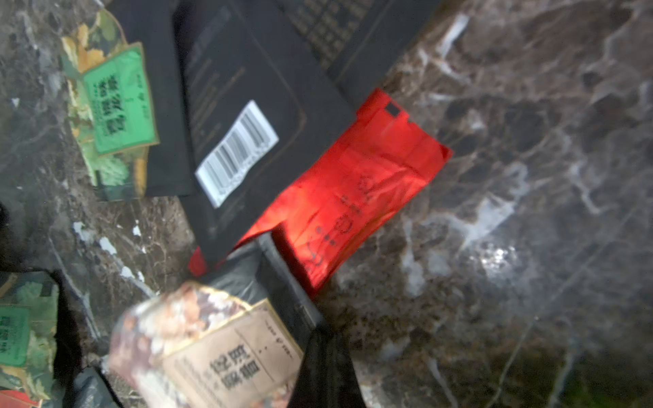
Pixel (111, 132) has a depth from the camera of 4.3 inches.
From where the picture was taken, pixel (103, 58) is about 4.2 inches away.
From the look of it, pixel (438, 165) is 2.8 inches from the camera.
